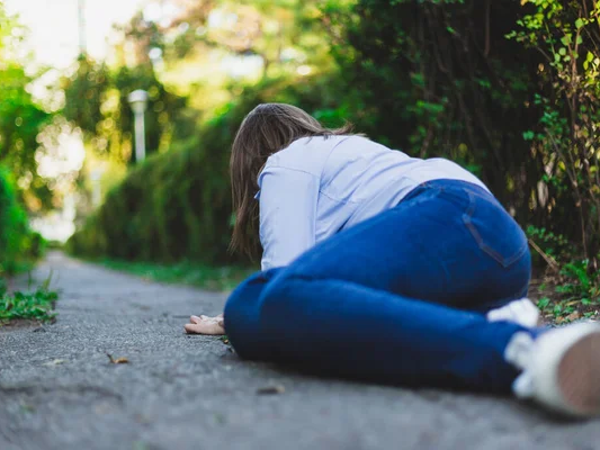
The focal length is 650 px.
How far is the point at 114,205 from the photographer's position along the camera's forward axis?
15.6 metres

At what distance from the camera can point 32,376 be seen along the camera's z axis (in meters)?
2.11

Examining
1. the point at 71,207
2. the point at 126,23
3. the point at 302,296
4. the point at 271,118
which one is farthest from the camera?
the point at 71,207

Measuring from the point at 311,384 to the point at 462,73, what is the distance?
3.10m

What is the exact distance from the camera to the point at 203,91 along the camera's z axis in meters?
25.4

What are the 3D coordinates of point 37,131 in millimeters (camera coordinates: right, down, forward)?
(-4376, -1568, 10785)

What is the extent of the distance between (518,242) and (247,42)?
21.4 metres

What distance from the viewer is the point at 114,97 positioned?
88.7ft

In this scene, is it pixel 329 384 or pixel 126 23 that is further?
pixel 126 23

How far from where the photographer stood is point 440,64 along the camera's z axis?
4.21 m

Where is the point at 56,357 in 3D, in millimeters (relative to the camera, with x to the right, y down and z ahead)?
(-947, 515, 2517)

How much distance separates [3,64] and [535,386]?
800cm

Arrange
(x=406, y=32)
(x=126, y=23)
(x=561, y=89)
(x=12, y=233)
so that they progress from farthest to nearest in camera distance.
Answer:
(x=126, y=23) → (x=12, y=233) → (x=406, y=32) → (x=561, y=89)

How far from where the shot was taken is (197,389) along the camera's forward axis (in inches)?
70.6

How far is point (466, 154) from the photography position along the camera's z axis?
448 cm

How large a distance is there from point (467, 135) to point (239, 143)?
2.31 meters

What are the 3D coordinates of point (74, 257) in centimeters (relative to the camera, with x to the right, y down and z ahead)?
(-775, 110, 2226)

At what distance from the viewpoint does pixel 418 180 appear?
2.10m

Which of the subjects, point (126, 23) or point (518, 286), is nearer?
point (518, 286)

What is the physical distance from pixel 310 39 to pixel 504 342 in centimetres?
1239

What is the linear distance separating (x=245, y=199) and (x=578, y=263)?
2.25 meters

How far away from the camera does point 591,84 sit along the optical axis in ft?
11.1

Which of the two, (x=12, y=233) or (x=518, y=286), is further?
(x=12, y=233)
